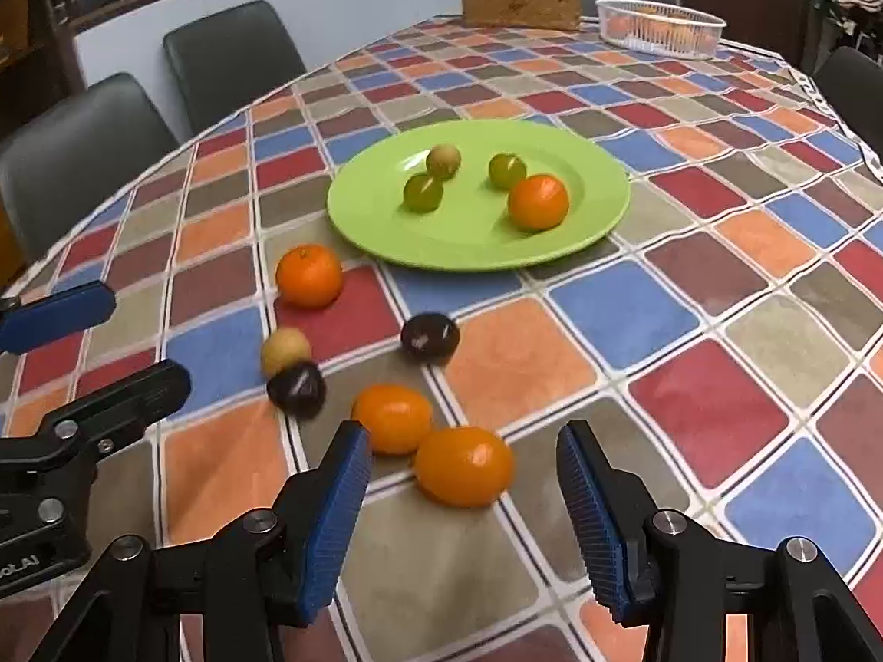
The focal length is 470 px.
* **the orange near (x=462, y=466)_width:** 3.8 cm.
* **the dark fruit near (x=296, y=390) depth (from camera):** 20.6 cm.
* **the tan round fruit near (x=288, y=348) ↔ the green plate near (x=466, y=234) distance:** 14.1 cm.
